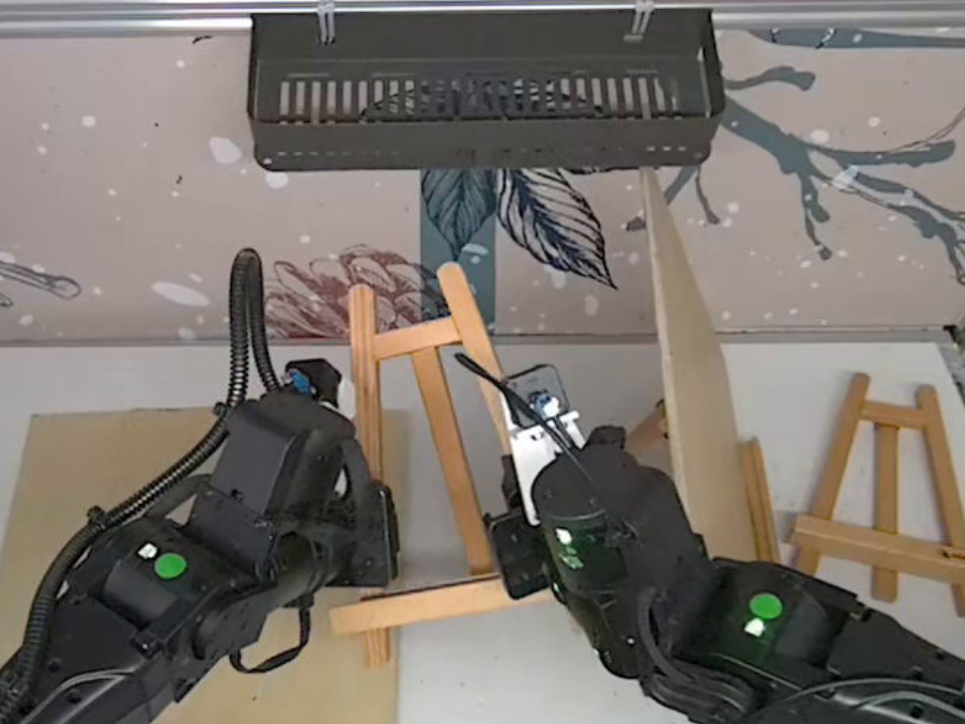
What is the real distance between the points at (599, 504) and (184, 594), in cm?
20.8
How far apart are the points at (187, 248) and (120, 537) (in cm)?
68.9
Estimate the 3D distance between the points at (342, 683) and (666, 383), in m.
0.397
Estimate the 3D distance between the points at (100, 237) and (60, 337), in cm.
15.5
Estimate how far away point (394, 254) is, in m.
1.196
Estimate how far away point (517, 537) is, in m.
0.647
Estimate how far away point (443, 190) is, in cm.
112.6
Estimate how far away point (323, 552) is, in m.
0.636
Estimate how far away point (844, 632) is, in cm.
51.3
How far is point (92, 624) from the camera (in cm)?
50.5
